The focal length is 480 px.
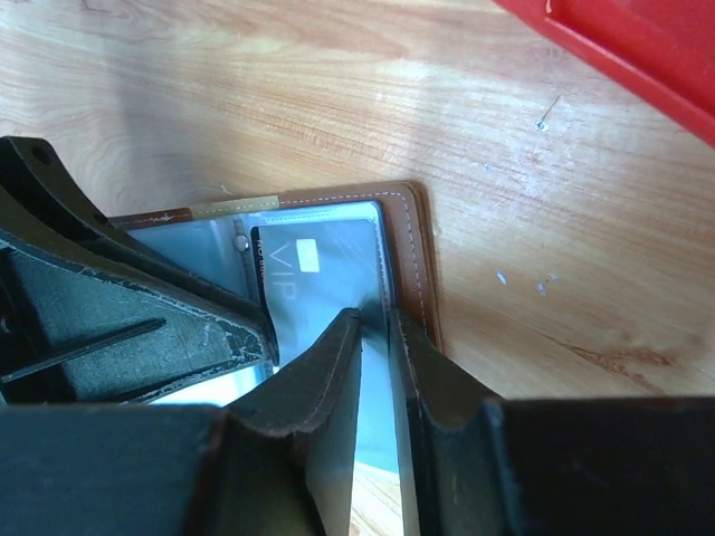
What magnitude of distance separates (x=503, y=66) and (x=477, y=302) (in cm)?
6.2

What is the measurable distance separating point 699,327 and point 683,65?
2.53 inches

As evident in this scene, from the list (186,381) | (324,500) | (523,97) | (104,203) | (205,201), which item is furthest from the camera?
(104,203)

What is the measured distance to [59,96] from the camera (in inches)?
10.34

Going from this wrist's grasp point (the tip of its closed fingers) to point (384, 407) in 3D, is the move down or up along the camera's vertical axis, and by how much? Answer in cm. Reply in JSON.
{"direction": "down", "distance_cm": 2.9}

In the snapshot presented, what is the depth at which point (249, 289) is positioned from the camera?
0.177 metres

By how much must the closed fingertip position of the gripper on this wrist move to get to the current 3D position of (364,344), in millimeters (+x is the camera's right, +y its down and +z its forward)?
(1, 7, 4)

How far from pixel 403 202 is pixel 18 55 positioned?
0.892 feet

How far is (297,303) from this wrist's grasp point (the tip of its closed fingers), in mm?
27

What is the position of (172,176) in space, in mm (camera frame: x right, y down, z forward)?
(-81, -40, 214)

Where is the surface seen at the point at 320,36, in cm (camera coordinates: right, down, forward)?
(-1.1, -6.9, 14.2)

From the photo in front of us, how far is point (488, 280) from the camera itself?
129 mm

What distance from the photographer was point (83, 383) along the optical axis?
16.6 centimetres

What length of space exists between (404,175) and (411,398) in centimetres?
7.4

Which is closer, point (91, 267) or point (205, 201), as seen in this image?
point (91, 267)

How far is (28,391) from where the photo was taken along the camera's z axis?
6.24 inches

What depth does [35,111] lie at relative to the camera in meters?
0.287

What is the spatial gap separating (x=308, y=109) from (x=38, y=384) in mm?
126

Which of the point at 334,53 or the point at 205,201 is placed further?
the point at 205,201

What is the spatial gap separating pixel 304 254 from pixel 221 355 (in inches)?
1.76

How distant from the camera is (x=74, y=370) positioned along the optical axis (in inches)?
6.49

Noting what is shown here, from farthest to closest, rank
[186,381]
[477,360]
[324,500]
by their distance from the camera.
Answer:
[186,381] → [477,360] → [324,500]

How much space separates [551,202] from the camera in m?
0.113

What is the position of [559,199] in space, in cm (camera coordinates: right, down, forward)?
(4.8, -1.6, 11.1)

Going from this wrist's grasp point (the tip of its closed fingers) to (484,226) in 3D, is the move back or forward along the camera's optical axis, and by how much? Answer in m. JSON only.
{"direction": "back", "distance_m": 0.024}

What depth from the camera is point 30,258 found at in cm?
15.7

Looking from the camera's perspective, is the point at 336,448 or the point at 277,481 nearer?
the point at 277,481
